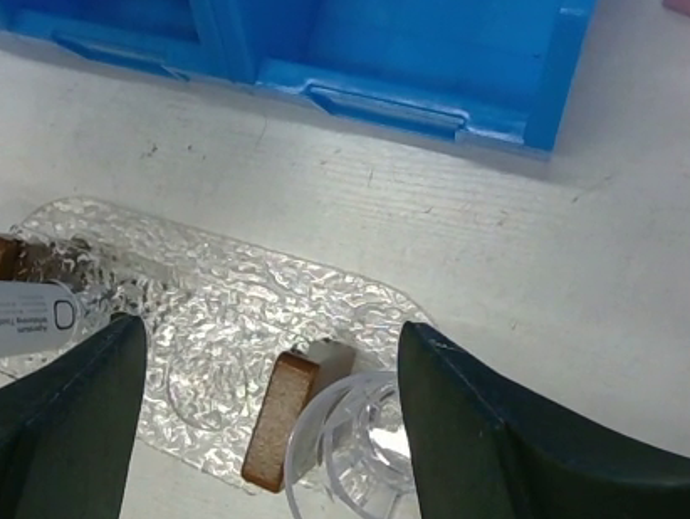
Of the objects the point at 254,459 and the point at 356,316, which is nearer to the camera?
the point at 254,459

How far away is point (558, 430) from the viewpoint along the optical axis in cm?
8.6

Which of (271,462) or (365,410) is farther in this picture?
(365,410)

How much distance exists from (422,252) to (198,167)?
0.138 metres

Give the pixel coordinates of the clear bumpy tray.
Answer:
(235,288)

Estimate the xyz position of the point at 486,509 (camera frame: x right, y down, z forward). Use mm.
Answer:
(19, 33, 90)

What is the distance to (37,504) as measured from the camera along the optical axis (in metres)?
0.081

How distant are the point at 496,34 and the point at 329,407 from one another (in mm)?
202

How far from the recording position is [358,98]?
0.992ft

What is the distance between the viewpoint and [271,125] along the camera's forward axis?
37.1 cm

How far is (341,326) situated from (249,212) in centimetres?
8.3

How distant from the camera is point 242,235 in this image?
1.226 feet

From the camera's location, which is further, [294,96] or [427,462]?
[294,96]

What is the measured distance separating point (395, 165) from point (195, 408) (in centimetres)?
17.7

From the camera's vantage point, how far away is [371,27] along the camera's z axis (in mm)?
355

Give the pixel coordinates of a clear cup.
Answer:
[370,514]

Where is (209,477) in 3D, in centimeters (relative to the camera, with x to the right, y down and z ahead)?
(-7.8, 12.5, 37.5)

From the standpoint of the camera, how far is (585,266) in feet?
1.089

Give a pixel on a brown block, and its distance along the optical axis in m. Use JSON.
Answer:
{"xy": [282, 419], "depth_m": 0.282}

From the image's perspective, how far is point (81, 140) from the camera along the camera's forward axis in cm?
39.9
